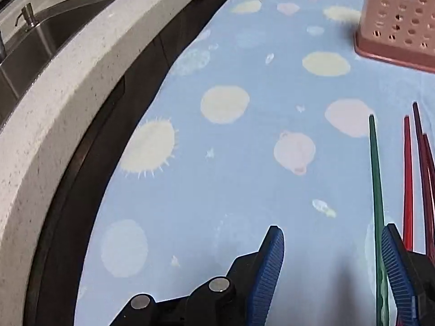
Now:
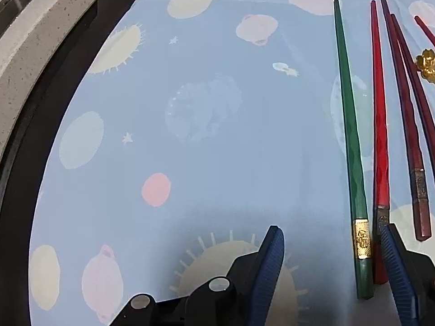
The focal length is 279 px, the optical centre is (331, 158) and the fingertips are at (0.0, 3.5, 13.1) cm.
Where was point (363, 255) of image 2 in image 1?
out of view
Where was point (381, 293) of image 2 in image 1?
out of view
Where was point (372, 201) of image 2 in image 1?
out of view
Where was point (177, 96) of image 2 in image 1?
[221, 227]
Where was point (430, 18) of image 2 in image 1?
out of view
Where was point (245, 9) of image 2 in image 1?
[281, 123]
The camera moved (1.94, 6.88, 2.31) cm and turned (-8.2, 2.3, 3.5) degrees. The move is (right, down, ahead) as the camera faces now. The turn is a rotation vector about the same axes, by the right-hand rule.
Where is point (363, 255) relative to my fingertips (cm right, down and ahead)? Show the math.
In image 1: out of view, so can't triangulate
Estimated depth: about 13.0 cm
Right of the camera: about 1.6 cm
Down from the camera: about 4.7 cm
From the fingertips = (right, down, depth) - fingertips = (1.6, 4.7, 13.0) - (0.0, 3.5, 13.1) = (1.6, 1.2, -0.1) cm
Between the fingers? maybe
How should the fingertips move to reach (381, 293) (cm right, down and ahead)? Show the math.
In image 1: out of view, so can't triangulate
Estimated depth: about 12.4 cm
Right of the camera: about 2.5 cm
Down from the camera: about 6.7 cm
From the fingertips = (right, down, depth) - fingertips = (2.5, 6.7, 12.4) - (0.0, 3.5, 13.1) = (2.5, 3.2, -0.7) cm
Between the fingers? no
